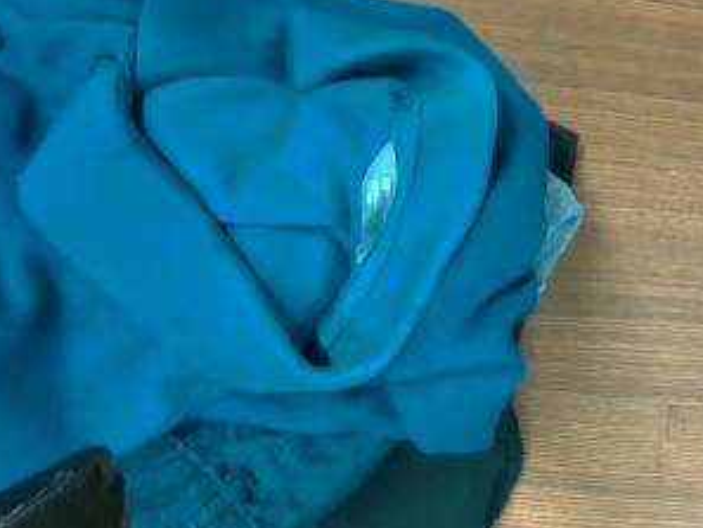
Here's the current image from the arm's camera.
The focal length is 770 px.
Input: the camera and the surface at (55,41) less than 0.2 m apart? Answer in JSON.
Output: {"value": false}
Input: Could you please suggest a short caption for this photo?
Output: Blue garment piled on other clothes
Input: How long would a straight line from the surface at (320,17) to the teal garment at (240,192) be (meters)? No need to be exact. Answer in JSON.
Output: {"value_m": 0.09}
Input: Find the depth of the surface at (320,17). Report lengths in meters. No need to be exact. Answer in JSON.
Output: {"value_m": 0.34}
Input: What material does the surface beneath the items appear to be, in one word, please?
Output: Wood
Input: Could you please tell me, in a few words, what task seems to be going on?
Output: Handling or sorting clothes
